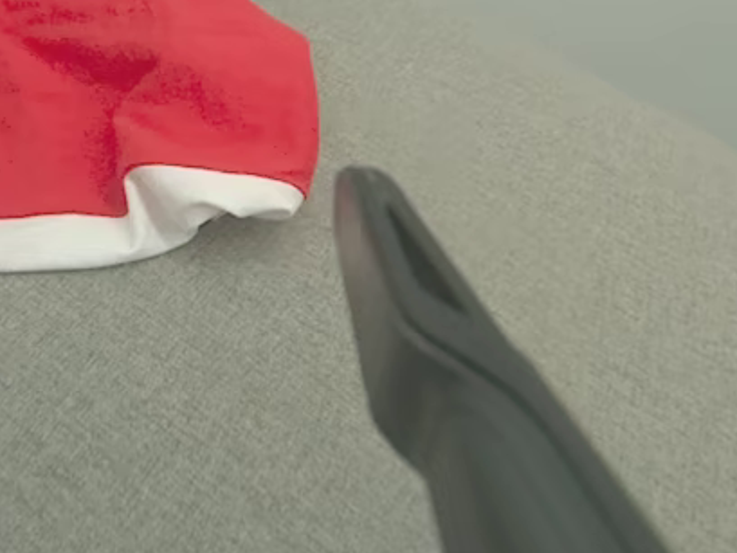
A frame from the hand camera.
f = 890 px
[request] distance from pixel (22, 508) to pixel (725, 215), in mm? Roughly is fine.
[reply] 344 millimetres.
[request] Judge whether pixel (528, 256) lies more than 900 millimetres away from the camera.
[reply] No.
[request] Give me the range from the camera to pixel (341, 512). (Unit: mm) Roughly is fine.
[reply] 246 millimetres.
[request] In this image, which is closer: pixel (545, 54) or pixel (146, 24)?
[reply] Pixel (146, 24).
